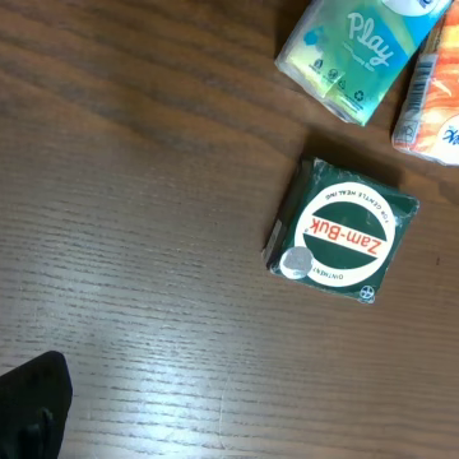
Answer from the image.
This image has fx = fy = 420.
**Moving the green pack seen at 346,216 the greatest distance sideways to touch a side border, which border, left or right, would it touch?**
left

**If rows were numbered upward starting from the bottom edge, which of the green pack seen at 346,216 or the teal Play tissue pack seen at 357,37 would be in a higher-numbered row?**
the teal Play tissue pack

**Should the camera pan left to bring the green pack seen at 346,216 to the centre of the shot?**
no

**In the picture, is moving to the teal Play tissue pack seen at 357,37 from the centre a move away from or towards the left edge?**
away from

